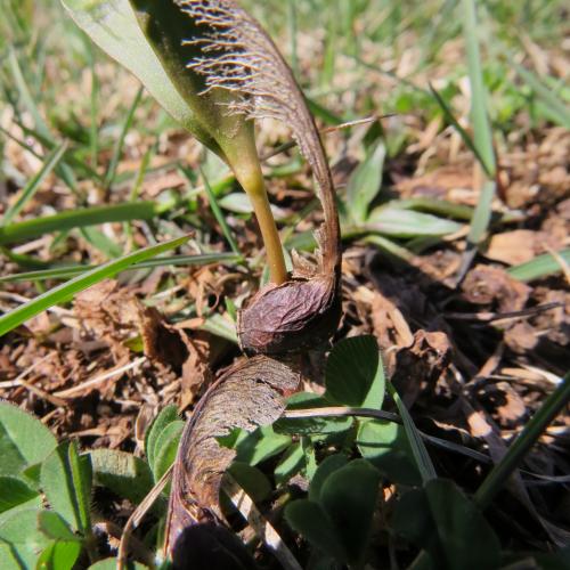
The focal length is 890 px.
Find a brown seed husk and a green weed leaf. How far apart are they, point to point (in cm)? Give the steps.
Brown seed husk: pixel (290, 317), depth ≈ 9.8 cm
Green weed leaf: pixel (352, 504), depth ≈ 8.9 cm
Offset across the image ≈ 1.9 cm
Depth offset = 9.8 - 8.9 = 0.9 cm
Straight-line distance = sqrt(offset across the image^2 + depth offset^2) = sqrt(1.9^2 + 0.9^2) = 2.1 cm
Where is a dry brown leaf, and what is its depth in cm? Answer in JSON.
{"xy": [214, 421], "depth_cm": 9.9}
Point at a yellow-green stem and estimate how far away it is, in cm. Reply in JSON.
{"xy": [261, 210], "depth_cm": 9.9}
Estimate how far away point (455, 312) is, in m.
0.131
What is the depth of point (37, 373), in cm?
12.4
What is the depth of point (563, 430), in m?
0.111
